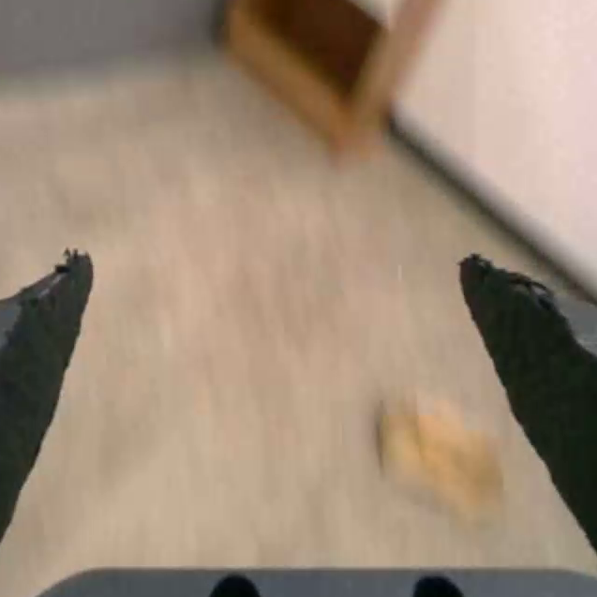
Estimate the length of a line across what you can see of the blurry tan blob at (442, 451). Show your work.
Real span ≈ 20.7 cm
Edges: (374, 417), (503, 481)
Span in pixels = √((503 − 374)² + (481 − 417)²) = 144 px
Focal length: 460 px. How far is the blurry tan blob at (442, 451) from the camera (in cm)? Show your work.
Distance from the camera = focal length × real span / span in pixels = 460 × 20.7 / 144 = 66.1 cm
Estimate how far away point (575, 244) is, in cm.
115.3
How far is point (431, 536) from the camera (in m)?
0.557
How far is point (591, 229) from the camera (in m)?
1.125
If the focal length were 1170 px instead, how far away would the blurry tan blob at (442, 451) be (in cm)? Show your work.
Distance from the camera = focal length × real span / span in pixels = 1170 × 20.7 / 144 = 168.2 cm
